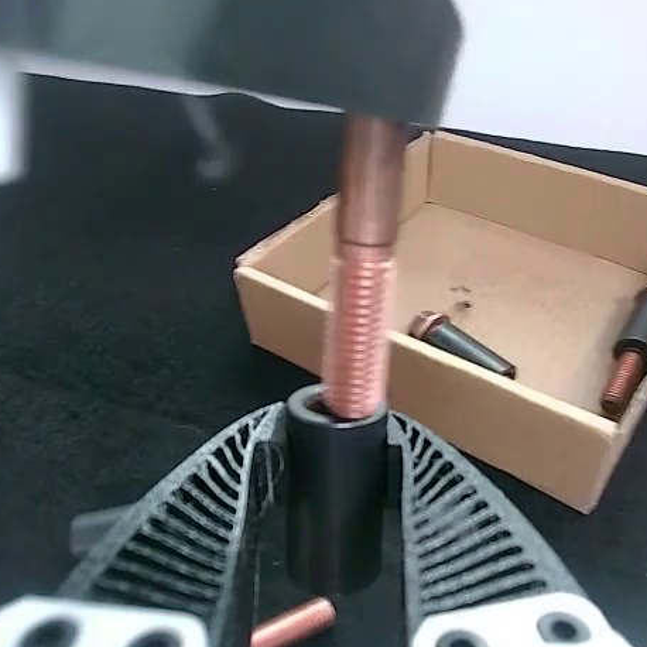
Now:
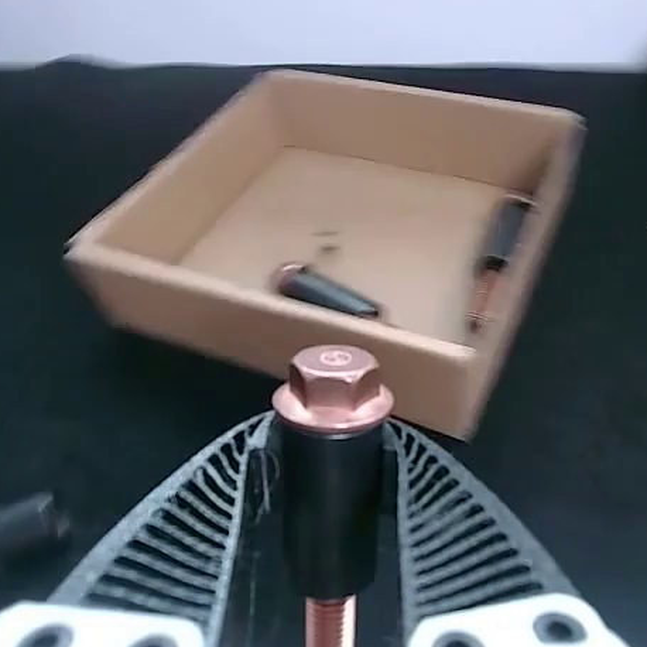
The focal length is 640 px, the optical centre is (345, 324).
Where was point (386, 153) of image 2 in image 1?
[531, 223]
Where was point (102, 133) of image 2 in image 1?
[259, 166]
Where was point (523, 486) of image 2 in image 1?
[645, 571]
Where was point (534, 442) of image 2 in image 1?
out of view
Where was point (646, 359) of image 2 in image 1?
out of view
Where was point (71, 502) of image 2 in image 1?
hidden
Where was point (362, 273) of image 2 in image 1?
[495, 333]
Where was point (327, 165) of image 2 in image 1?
[468, 226]
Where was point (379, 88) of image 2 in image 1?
[536, 162]
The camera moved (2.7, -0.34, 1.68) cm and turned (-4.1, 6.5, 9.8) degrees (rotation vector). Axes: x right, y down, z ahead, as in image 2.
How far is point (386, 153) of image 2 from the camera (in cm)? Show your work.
Same point in image 1: (531, 223)
Lens distortion: small
Corrected for the turn = (531, 223) rotated by (4.1, -6.5, -9.8) degrees = (434, 155)
Parallax in x = 434 - 386 = 48 px
Pixels from centre = 434 - 345 = 89 px
Depth = (focal length * move right - pixels from centre * move ahead) / parallax = (640 * 2.7 - 89 * 1.68) / 48 = (1728 - 149.52) / 48 = 1578.48 / 48 = 32.9 cm
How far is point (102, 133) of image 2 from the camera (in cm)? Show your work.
Same point in image 1: (259, 166)
Lens distortion: small
Corrected for the turn = (259, 166) rotated by (4.1, -6.5, -9.8) degrees = (150, 136)
Parallax in x = 150 - 102 = 48 px
Pixels from centre = 150 - 345 = -195 px
Depth = (focal length * move right - pixels from centre * move ahead) / parallax = (640 * 2.7 - (-195) * 1.68) / 48 = (1728 - (-327.6)) / 48 = 2055.6 / 48 = 42.8 cm
